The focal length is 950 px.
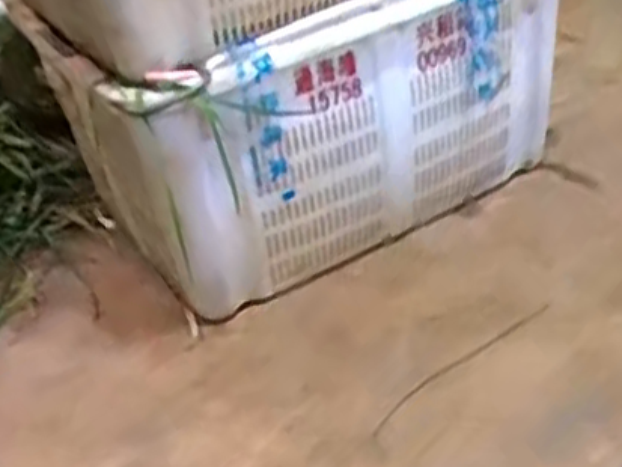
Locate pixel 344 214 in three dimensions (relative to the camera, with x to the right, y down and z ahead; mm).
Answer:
(45, -25, 1281)

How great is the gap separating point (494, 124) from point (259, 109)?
15.94 inches

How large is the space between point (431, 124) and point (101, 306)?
53.9 cm

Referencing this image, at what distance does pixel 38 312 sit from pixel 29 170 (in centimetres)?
38.3

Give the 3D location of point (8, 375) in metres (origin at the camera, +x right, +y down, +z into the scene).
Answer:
(-0.389, 0.183, 1.237)

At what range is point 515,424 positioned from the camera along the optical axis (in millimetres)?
1056

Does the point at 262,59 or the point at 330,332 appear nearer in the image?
the point at 262,59

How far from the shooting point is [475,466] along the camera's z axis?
102.2 centimetres

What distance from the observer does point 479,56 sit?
125.8 centimetres

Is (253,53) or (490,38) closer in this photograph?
(253,53)

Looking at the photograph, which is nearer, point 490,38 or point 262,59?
point 262,59

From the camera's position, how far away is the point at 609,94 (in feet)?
5.504

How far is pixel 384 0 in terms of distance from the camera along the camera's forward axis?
1.173 meters

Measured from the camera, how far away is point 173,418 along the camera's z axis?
1151 mm

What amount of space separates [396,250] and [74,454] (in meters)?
0.518

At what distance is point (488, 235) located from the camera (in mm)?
1401

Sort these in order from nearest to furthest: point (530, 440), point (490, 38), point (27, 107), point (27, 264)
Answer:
point (530, 440) → point (490, 38) → point (27, 264) → point (27, 107)

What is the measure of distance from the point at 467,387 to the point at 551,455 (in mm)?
145

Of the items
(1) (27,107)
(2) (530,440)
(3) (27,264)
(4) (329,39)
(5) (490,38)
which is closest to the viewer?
(2) (530,440)

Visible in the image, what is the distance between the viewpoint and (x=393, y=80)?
1222 mm

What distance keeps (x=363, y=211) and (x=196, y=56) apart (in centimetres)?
32.3

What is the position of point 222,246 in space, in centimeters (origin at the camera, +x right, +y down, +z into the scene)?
(-11.4, 1.7, 122.9)

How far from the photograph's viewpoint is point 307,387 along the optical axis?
1.147m
